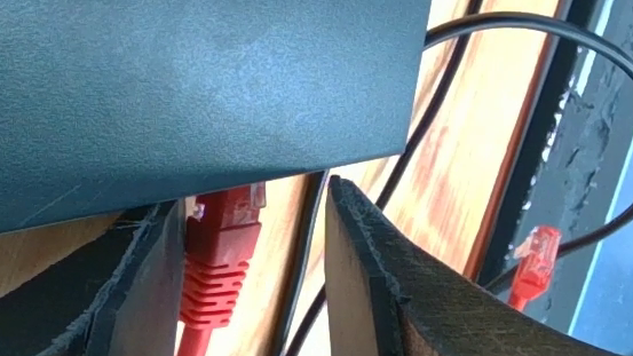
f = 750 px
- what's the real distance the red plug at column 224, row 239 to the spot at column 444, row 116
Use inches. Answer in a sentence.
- My estimate is 4.7 inches.
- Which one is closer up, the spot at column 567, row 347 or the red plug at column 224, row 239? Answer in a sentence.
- The spot at column 567, row 347 is closest.
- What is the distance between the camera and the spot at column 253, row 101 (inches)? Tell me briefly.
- Around 5.0 inches.
